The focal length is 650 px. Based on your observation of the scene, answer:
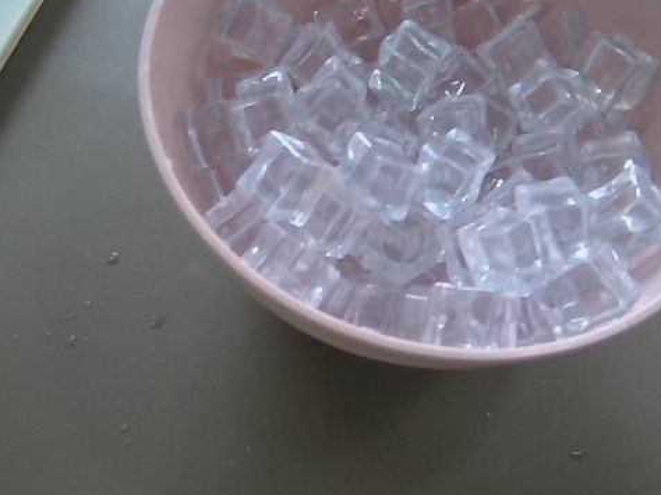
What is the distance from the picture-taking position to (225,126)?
0.24 metres

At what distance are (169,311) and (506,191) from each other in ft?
0.51

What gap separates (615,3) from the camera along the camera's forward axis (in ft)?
0.84

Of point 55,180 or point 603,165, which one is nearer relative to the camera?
point 603,165

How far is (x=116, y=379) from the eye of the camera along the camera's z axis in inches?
10.82

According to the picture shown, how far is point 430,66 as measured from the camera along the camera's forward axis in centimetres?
26.2

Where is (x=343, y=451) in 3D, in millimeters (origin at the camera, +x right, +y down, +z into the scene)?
(6, 86, 272)

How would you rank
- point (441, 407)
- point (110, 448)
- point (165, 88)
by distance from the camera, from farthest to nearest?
point (441, 407)
point (110, 448)
point (165, 88)

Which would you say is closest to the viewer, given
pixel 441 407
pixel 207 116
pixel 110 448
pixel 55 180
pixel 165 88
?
pixel 165 88

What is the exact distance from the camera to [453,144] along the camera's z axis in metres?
0.25

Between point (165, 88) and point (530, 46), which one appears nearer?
point (165, 88)

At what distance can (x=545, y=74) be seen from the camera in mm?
258

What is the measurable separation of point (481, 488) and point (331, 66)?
0.18 meters

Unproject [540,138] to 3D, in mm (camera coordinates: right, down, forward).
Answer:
(81, -42, 255)

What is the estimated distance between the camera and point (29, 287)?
0.941 feet

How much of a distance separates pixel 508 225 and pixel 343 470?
122mm

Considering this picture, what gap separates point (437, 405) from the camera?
28.6 centimetres

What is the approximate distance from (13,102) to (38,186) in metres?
0.05

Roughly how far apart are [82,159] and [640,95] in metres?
0.25

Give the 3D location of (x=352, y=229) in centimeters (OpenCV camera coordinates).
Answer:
(0.8, -0.6, 22.9)

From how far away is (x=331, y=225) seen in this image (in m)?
0.23

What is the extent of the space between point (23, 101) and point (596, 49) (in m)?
0.27

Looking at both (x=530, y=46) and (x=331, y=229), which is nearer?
(x=331, y=229)
